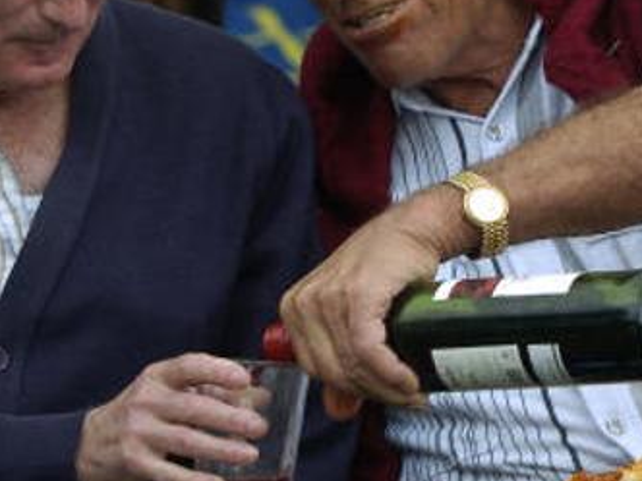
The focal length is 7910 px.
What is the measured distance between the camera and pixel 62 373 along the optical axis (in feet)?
30.8

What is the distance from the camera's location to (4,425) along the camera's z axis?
29.9 ft

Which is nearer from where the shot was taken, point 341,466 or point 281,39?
point 341,466

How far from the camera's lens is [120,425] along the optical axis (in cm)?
891

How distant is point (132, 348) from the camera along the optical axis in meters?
9.45

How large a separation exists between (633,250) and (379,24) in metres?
0.43

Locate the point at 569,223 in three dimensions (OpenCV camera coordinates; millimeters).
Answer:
(286, -20, 9098)

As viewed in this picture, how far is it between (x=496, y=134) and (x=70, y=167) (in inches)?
26.3

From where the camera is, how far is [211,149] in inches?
379

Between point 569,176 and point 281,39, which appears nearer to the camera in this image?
point 569,176

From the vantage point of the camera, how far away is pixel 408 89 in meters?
9.97

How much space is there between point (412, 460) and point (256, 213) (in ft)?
1.29

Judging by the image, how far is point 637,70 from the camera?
9548 millimetres

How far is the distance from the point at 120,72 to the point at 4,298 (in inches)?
19.5

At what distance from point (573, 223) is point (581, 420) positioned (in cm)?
50

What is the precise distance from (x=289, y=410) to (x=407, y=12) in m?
0.86

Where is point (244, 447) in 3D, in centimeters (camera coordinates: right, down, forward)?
(-8, 23, 879)

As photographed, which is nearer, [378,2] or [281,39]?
[378,2]

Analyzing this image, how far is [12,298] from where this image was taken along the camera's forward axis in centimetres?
930

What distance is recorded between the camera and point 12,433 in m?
9.08

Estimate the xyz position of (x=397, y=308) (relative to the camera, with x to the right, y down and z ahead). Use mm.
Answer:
(84, 74, 8673)
